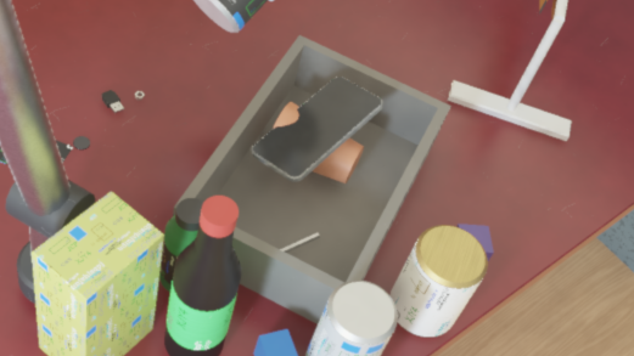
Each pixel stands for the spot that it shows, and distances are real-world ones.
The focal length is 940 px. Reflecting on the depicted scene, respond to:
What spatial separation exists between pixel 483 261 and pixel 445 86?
0.358 meters

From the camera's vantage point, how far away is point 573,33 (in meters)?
1.342

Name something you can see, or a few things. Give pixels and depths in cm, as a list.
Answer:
- phone [317,129]: 103.6 cm
- bottle [205,288]: 80.7 cm
- can [349,338]: 84.0 cm

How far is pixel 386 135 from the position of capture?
115.2cm

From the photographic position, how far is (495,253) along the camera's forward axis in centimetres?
108.0

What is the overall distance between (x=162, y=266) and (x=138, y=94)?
260 millimetres

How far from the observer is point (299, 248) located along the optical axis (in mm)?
1027

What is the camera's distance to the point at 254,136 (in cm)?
109.3

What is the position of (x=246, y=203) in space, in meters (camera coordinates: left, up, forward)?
(0.079, -0.029, 1.049)

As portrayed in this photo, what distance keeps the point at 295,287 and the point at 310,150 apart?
0.158 m

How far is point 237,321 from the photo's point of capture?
0.962 m

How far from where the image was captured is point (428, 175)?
3.708 ft

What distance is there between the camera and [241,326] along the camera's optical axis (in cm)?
95.9

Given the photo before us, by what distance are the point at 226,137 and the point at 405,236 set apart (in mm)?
235

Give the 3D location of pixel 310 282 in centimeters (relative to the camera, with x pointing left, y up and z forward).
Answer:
(0.6, -10.4, 92.9)
